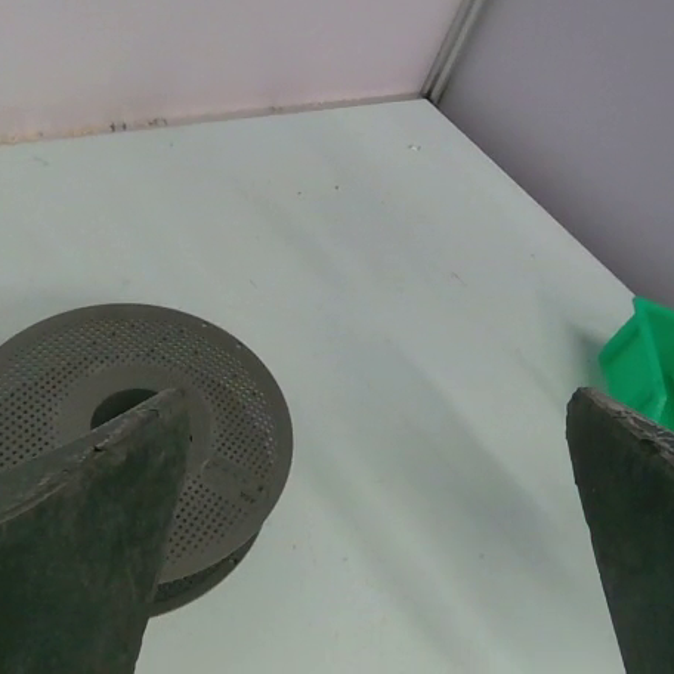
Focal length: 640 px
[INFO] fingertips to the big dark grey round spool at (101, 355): 329 mm
